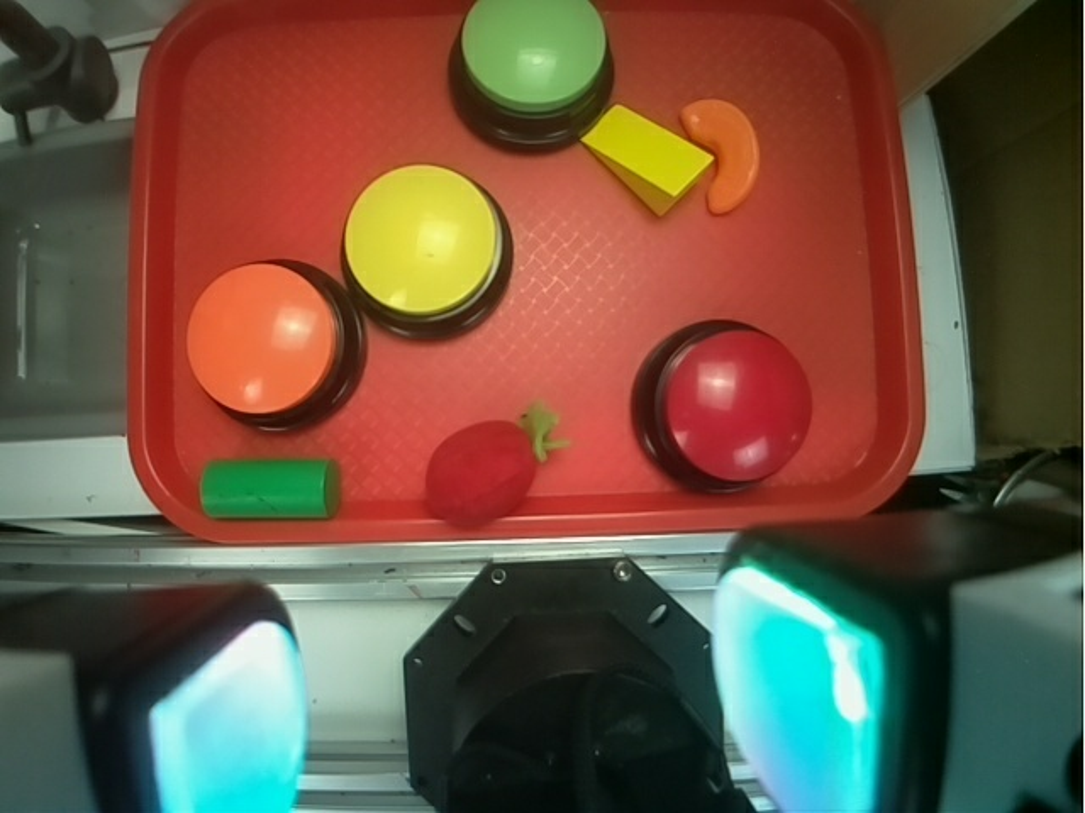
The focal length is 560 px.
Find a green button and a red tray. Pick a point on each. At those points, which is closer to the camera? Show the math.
Green button: pixel (533, 51), depth ≈ 26.1 cm
Red tray: pixel (280, 102), depth ≈ 29.5 cm
Depths: 26.1 < 29.5
Closer: green button
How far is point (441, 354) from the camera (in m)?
0.290
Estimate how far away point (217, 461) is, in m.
0.274
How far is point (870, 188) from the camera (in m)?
0.291
